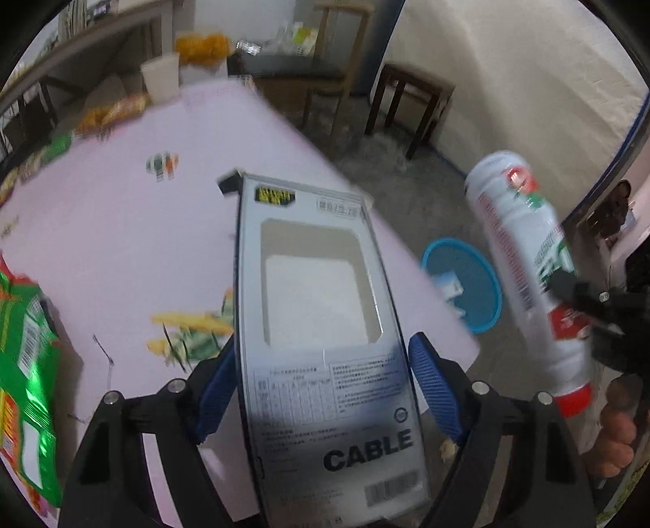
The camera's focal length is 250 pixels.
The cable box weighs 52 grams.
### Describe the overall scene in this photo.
A black gripper with blue pads holds a cable box over a pale pink table, with snack packets along the table's left side. A second gripper on the right holds a white bottle with a red end. Behind them are a chair, a wooden stool and a blue basin on a grey floor.

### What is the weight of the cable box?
52 grams

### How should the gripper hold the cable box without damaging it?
Grip both sides gently, without crushing it.

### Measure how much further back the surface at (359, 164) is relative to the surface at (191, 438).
95.9 cm

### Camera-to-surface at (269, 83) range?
56.8 cm

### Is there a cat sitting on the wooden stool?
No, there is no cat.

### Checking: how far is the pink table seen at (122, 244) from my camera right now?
15.3 cm

